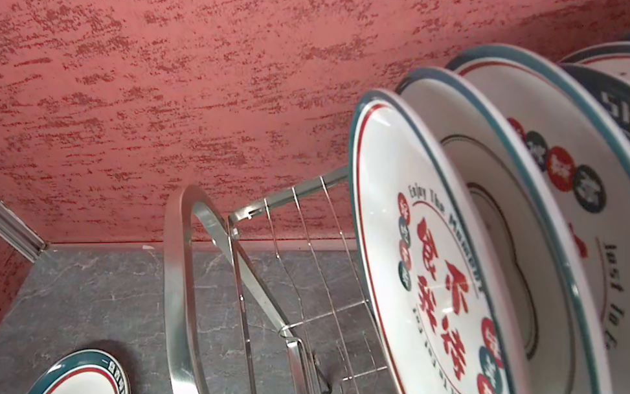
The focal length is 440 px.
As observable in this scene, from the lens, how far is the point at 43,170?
2.296ft

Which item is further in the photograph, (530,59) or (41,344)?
(41,344)

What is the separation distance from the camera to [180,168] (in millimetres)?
645

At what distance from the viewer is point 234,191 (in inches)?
26.33

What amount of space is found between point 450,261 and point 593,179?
62mm

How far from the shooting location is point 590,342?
133mm

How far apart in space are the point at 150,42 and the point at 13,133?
335 millimetres

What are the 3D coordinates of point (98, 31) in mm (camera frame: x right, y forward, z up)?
(-252, 473, 179)

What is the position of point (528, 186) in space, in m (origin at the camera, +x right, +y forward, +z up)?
(0.065, 0.146, 0.003)

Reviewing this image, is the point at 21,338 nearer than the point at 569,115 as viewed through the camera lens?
No

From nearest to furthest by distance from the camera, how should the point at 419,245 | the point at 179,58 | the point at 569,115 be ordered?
the point at 569,115, the point at 419,245, the point at 179,58

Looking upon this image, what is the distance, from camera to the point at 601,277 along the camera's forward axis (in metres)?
0.187

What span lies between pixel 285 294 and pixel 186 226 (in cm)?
45.4

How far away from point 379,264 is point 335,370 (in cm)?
34.4

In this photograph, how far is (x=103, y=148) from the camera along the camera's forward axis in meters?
0.633

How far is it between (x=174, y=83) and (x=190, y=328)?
39.0cm

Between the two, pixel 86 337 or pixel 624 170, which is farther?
pixel 86 337

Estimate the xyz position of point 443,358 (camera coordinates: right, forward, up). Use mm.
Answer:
(65, 239, -78)

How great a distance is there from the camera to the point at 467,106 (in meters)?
0.183

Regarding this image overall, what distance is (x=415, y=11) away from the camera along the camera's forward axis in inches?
16.80

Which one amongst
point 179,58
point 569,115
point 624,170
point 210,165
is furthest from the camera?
point 210,165

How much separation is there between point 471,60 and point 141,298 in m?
0.678

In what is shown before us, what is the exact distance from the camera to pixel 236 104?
1.757 ft
